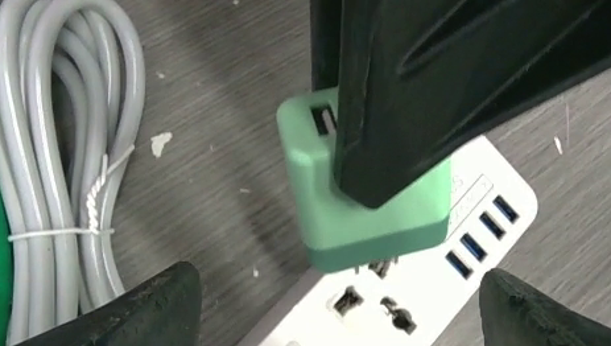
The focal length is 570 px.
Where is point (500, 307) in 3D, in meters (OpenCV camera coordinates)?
(0.044, 0.030, 0.123)

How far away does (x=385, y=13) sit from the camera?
0.323ft

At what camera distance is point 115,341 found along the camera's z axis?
0.317 ft

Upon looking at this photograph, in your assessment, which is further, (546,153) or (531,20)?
(546,153)

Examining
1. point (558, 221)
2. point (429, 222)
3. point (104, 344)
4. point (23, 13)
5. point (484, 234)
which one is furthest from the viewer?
point (558, 221)

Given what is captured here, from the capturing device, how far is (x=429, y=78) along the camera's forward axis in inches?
4.27

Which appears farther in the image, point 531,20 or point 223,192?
point 223,192

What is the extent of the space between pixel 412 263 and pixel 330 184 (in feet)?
0.298

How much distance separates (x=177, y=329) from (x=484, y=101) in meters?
0.083

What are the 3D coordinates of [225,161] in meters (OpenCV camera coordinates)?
(-0.032, -0.004, 0.233)

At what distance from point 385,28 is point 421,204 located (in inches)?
2.17

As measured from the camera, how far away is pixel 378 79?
0.349 feet

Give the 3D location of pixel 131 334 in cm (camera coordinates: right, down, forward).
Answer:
(-3.1, 2.9, 10.3)

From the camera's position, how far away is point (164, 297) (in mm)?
120

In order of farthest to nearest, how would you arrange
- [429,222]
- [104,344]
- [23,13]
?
1. [23,13]
2. [429,222]
3. [104,344]

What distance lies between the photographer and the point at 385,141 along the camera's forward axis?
0.116 metres

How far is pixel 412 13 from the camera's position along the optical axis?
3.95 inches

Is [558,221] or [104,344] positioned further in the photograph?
[558,221]

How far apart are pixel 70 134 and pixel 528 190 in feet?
0.592

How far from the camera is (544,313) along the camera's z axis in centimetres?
10.2

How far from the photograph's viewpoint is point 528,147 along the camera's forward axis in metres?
0.266

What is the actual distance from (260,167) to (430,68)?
13.6 cm
